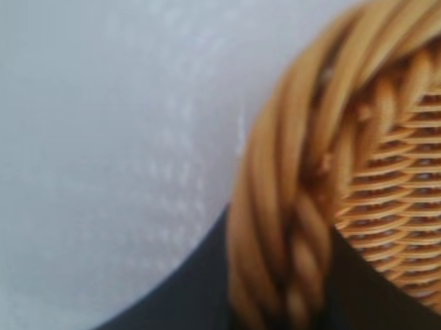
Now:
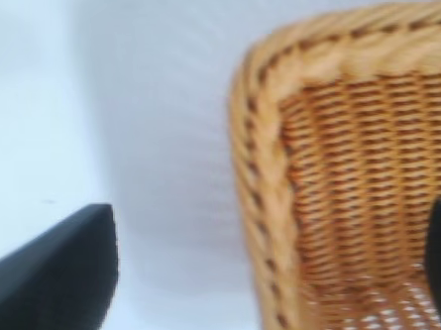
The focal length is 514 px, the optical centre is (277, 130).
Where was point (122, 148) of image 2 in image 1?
[4, 145]
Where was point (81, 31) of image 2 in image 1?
out of view
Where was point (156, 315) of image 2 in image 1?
out of view
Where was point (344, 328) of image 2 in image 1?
out of view
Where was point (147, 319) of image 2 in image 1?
out of view
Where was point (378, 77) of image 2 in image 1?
out of view
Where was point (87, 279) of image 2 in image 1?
on the gripper
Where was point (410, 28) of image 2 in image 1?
out of view
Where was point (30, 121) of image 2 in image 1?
out of view
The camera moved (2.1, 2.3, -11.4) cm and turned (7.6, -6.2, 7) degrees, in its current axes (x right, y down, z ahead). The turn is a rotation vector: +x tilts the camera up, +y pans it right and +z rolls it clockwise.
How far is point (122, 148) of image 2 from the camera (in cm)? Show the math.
Match in image 1: (4, 145)
Lens distortion: small
With the camera's turn undone = (4, 145) rotated by (-7.6, 6.2, -7) degrees = (76, 240)
Shift in y = 240 - 148 = 92 px
Pixels from centre = 240 - 130 = 110 px
Depth = (focal length * move down - pixels from centre * move ahead) / shift = (514 * 2.3 - 110 * (-11.4)) / 92 = (1182.2 - (-1254)) / 92 = 2436.2 / 92 = 26.5 cm
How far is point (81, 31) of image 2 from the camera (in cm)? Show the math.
Match in image 1: out of view, so can't triangulate
Depth ~ 25.1 cm
